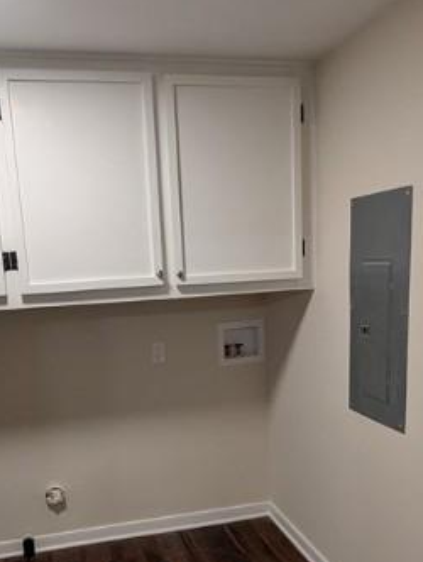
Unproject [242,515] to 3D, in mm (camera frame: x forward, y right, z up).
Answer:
(2924, 187, -1437)

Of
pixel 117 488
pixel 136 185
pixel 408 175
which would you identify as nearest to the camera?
pixel 408 175

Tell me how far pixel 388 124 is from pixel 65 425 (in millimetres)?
2042

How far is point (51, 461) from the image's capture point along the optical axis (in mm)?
2619

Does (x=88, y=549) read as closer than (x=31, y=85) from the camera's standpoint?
No

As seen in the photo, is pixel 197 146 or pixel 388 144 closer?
pixel 388 144

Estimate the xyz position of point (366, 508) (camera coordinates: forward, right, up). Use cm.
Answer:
(206, 65, -97)

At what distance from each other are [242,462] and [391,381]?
135 centimetres

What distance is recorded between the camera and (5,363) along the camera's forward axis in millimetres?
2559

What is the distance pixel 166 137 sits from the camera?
2276 mm

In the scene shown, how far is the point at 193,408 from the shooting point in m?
2.85

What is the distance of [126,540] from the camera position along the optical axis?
2.70 metres

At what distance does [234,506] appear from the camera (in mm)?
2912

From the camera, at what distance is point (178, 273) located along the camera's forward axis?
7.55 feet

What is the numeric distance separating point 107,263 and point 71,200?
29cm

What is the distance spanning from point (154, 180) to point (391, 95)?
0.94 meters

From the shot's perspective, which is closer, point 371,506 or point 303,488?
point 371,506

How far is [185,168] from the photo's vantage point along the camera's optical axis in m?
2.31

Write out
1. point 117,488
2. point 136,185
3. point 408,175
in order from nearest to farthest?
1. point 408,175
2. point 136,185
3. point 117,488

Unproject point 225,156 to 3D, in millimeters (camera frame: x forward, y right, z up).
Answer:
(2360, 51, 505)

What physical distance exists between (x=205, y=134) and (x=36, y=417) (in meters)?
1.63

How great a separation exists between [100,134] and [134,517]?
2.02 meters

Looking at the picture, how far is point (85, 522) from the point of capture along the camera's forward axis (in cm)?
267
